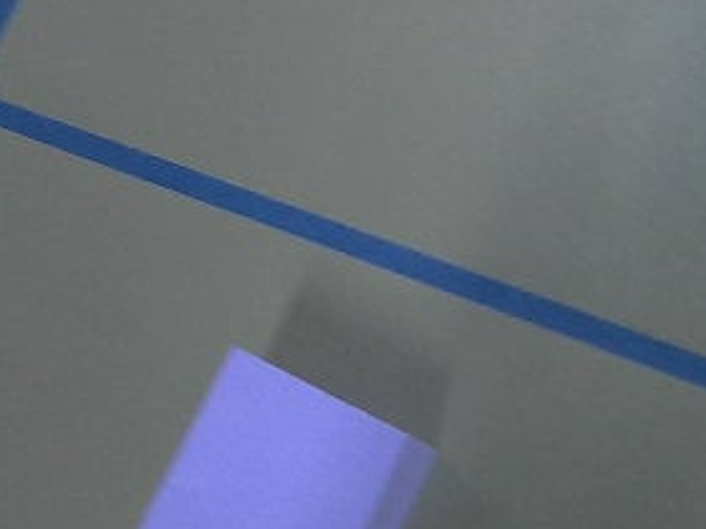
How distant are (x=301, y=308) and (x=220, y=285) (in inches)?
1.24

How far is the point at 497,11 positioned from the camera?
1.414 feet

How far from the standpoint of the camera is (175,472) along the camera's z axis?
1.173 ft

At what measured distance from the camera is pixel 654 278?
398mm

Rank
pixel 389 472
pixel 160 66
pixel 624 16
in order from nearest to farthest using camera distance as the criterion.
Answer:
pixel 389 472 < pixel 624 16 < pixel 160 66

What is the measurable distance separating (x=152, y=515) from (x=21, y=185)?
159 millimetres

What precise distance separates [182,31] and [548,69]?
0.468ft

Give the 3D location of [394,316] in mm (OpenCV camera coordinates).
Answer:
(15, 18, 415)

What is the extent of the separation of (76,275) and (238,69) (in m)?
0.097

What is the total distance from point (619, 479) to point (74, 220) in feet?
0.724

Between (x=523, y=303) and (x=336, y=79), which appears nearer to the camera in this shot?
(x=523, y=303)

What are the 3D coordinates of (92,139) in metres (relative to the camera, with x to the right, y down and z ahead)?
(-0.098, -0.048, 0.454)

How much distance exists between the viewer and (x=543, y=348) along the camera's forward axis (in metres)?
0.401

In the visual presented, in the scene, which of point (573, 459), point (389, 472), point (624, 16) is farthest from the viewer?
point (624, 16)

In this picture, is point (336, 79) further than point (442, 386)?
Yes

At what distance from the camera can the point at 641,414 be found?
0.390 m

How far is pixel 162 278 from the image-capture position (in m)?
0.436

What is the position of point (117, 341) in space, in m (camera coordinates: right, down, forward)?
(-0.084, 0.027, 0.435)

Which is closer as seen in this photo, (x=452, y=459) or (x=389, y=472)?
(x=389, y=472)

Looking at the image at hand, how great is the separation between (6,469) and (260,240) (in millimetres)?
120

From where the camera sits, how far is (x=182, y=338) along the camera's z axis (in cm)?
43.0

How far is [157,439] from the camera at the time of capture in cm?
42.3

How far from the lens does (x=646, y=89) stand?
0.413 meters
